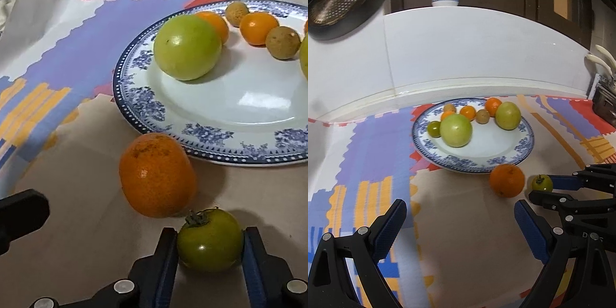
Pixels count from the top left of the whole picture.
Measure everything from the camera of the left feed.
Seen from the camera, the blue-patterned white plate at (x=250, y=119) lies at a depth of 6.5 in.
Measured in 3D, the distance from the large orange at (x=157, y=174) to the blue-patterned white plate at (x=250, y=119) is 3.2 in.
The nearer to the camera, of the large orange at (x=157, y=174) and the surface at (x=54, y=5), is the large orange at (x=157, y=174).
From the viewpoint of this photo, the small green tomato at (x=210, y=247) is 3.8 in away.
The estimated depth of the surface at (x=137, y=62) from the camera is 8.9 in.
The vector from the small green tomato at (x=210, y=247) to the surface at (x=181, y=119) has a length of 3.7 in.
